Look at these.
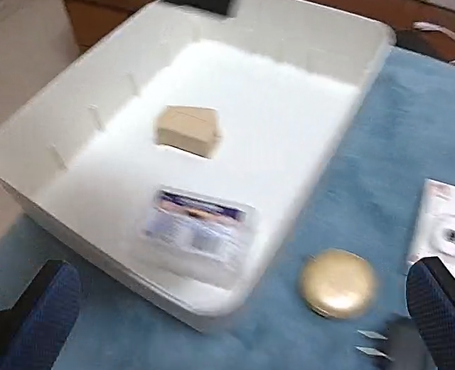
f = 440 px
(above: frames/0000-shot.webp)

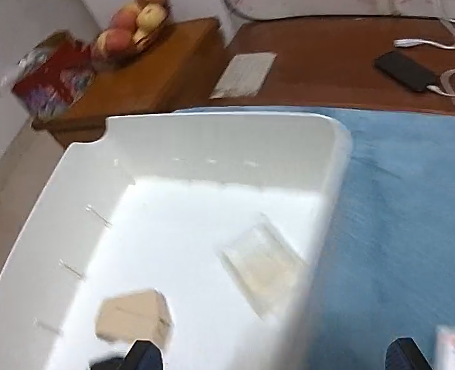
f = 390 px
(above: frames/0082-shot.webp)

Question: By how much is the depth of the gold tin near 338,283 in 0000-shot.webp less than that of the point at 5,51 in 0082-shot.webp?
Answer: 156.2 cm

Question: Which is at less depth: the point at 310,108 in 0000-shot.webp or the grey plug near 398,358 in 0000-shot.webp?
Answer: the grey plug near 398,358 in 0000-shot.webp

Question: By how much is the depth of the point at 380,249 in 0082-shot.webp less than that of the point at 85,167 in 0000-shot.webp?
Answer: 14.5 cm

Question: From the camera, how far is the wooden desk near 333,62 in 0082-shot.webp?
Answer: about 89.3 cm

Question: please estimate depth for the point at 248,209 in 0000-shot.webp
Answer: about 32.6 cm

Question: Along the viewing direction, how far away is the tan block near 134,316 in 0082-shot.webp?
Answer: about 27.4 cm

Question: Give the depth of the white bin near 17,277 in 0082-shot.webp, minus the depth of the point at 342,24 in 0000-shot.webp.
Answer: -11.0 cm

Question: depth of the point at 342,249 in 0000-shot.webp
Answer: about 32.3 cm

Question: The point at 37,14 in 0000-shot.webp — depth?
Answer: about 194.6 cm

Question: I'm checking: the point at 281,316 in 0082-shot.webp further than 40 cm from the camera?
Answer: no

